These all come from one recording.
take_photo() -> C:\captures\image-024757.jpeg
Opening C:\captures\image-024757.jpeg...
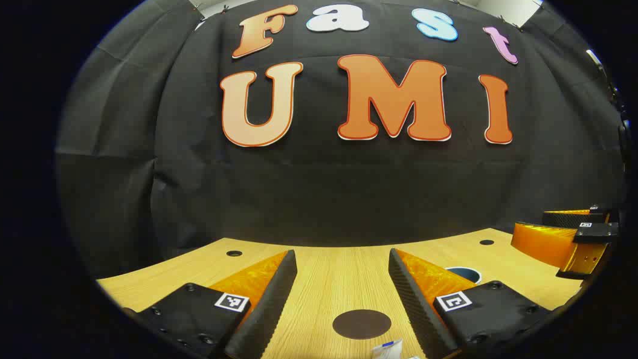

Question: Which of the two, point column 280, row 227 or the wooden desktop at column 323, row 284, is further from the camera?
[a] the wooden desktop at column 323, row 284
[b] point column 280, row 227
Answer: [b] point column 280, row 227

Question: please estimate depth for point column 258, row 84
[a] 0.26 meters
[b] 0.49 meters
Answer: [b] 0.49 meters

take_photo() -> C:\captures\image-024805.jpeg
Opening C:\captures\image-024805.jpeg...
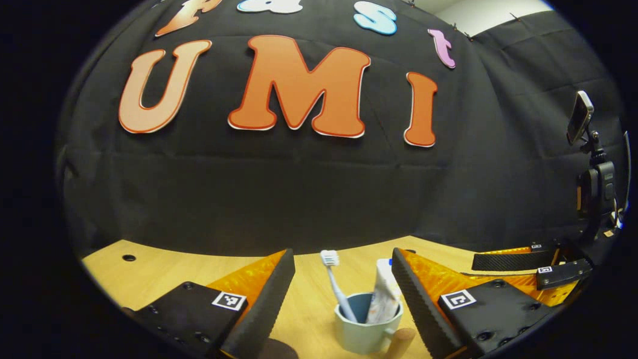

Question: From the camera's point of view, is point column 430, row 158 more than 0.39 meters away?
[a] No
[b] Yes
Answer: [b] Yes

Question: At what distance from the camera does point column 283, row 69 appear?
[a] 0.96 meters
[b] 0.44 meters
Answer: [b] 0.44 meters

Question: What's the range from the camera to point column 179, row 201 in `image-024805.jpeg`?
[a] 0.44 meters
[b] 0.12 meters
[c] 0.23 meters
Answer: [a] 0.44 meters

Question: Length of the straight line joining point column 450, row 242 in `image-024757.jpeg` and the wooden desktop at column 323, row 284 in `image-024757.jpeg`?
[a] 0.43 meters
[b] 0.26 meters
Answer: [a] 0.43 meters

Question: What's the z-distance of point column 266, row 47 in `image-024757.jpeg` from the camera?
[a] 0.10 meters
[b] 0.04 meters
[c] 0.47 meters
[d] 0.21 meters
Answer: [c] 0.47 meters

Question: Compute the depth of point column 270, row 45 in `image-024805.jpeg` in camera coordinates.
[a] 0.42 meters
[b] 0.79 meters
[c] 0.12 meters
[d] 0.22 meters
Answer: [a] 0.42 meters

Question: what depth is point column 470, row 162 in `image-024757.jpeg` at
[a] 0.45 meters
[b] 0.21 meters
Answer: [a] 0.45 meters

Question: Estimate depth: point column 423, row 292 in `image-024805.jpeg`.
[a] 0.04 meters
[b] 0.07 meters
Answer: [b] 0.07 meters

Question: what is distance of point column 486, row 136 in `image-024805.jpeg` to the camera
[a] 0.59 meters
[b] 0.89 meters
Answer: [a] 0.59 meters

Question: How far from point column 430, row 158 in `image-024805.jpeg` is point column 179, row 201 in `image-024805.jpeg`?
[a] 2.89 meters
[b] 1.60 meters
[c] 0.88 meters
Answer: [c] 0.88 meters

